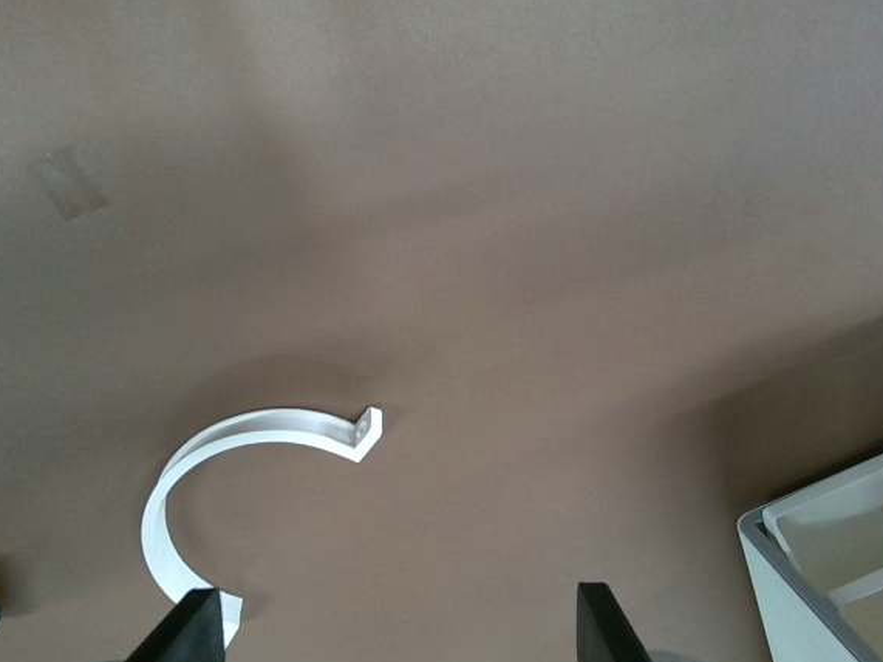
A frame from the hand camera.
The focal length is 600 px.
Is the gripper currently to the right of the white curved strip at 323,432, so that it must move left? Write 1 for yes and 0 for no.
1
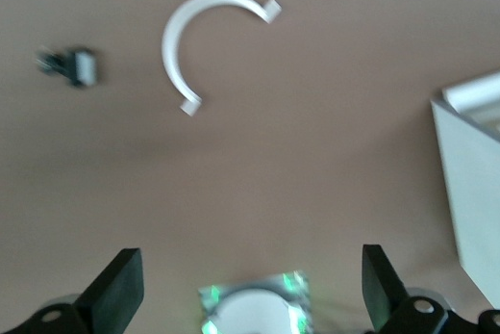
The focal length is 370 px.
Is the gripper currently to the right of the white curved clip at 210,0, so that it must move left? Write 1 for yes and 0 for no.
1
